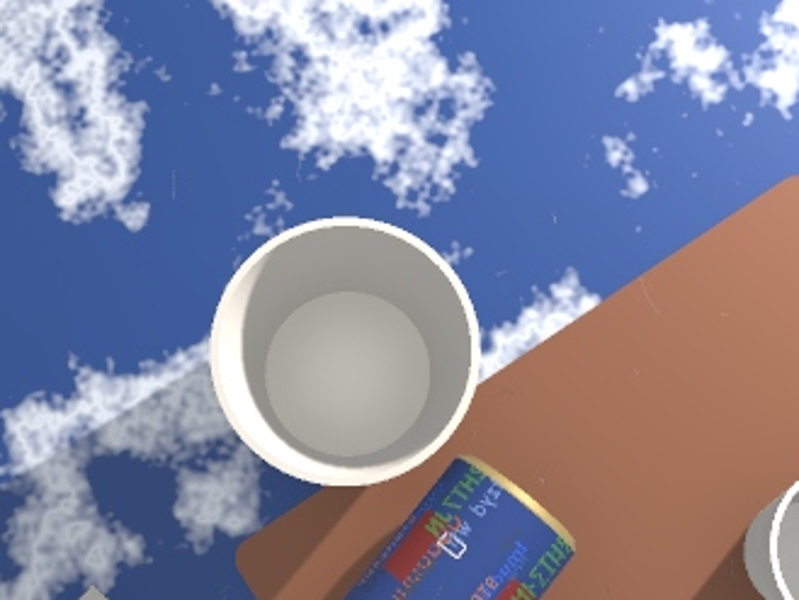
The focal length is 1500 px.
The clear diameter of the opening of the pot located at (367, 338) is 119 mm.
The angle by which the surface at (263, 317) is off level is 79 degrees.
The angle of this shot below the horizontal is 80 degrees.
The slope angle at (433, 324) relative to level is 79 degrees.
